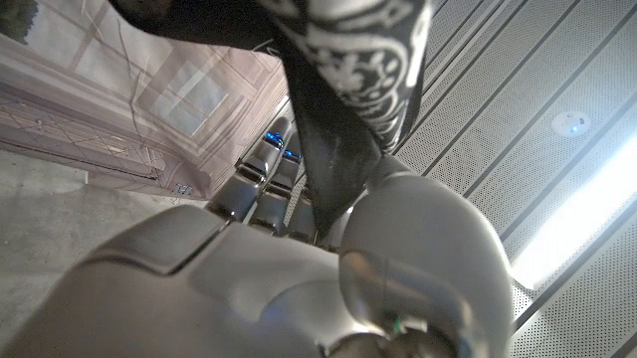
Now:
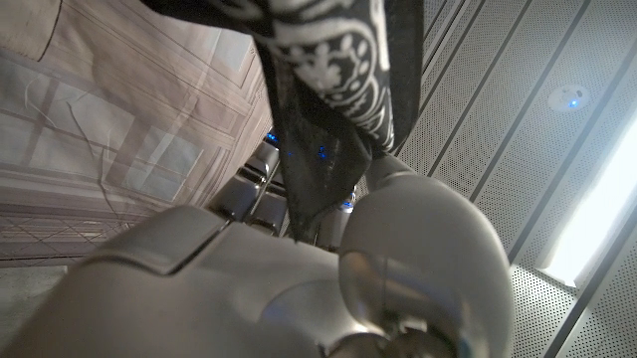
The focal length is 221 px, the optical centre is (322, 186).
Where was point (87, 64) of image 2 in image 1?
out of view
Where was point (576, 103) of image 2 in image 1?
[577, 130]
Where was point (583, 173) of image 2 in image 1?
[566, 195]
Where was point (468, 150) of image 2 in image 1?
[468, 154]
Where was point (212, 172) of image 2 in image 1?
[231, 118]
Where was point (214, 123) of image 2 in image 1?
[242, 71]
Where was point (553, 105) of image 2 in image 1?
[555, 128]
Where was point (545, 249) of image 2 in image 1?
[516, 255]
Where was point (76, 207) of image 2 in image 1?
[107, 120]
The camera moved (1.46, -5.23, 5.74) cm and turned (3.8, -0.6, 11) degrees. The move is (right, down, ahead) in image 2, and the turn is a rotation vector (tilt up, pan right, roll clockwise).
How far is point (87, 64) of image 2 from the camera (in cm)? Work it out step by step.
In image 1: out of view, so can't triangulate
Depth ≈ 39.3 cm
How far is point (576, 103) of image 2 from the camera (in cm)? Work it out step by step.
In image 1: (577, 130)
Lens distortion: small, but non-square pixels can throw off triangulation
Depth ≈ 84.9 cm
